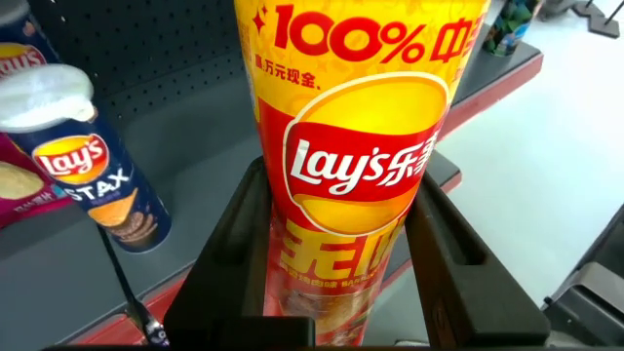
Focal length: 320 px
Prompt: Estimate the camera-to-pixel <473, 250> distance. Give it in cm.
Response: 8.1

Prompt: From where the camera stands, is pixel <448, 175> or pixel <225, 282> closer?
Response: pixel <225, 282>

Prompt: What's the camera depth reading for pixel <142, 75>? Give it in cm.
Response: 45.9

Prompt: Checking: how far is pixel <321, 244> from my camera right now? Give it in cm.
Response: 9.6

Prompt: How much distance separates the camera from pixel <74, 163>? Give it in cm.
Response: 24.0

